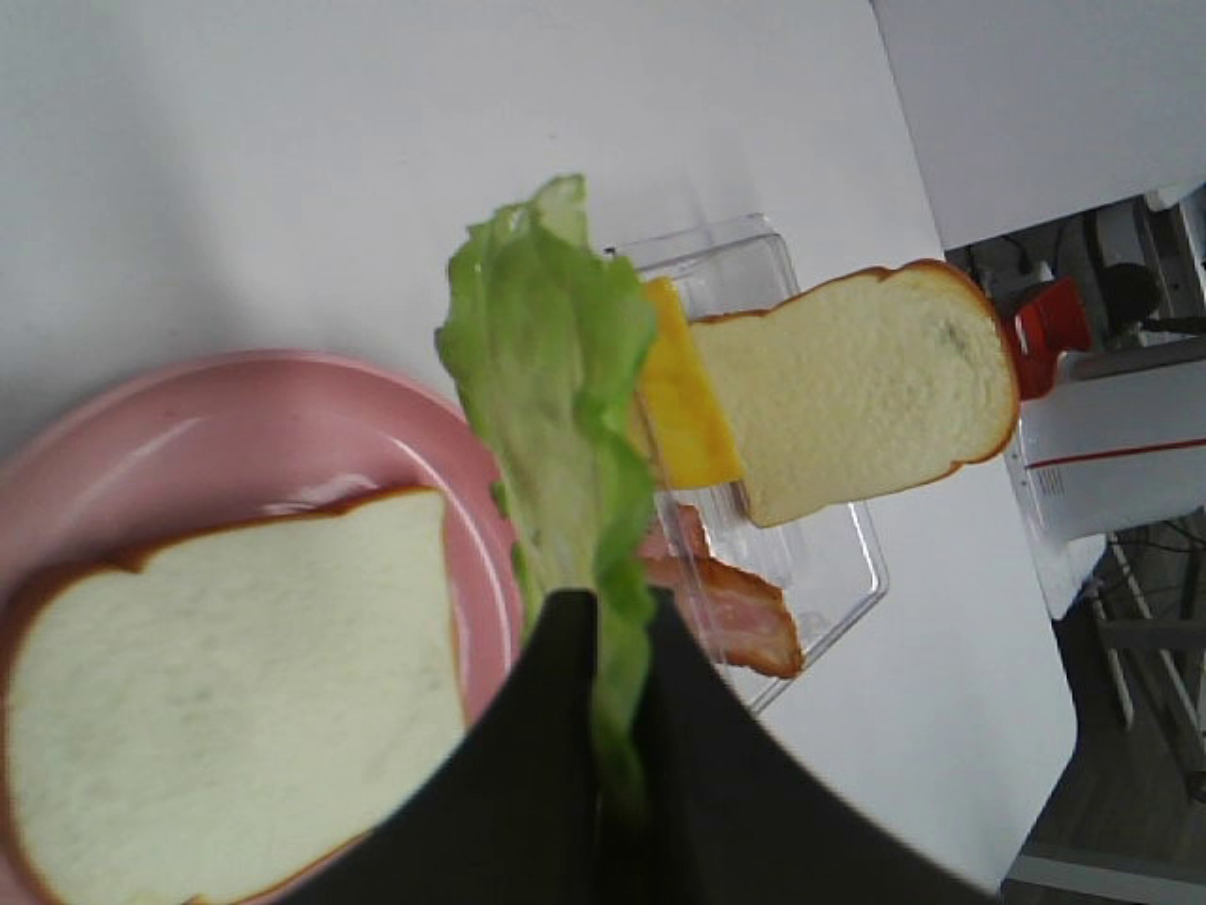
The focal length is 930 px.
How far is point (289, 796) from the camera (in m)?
0.265
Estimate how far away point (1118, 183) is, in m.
0.614
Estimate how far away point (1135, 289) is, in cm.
258.3
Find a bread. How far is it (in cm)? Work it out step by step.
Pixel: (873, 385)
Endpoints: (831, 281), (894, 490)
Size in the image = sqrt((894 - 831)**2 + (490 - 281)**2) = 218 px
Actual size ~ 10.1 cm
Distance from the camera = focal length * actual size / size in the image = 930 * 10.1 / 218 = 43.1 cm
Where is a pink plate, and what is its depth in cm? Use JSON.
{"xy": [245, 434], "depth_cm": 29.4}
